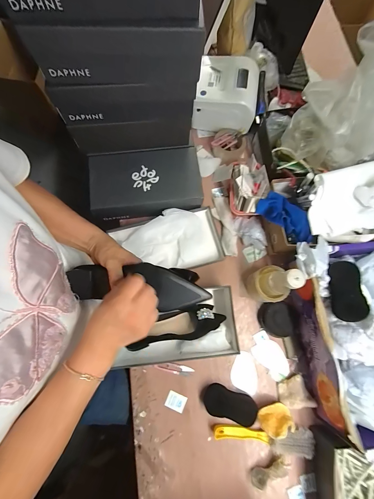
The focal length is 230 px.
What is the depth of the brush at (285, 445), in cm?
53.6
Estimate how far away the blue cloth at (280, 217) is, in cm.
59.3
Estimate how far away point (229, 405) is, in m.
0.534
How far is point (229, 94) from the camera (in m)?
0.658
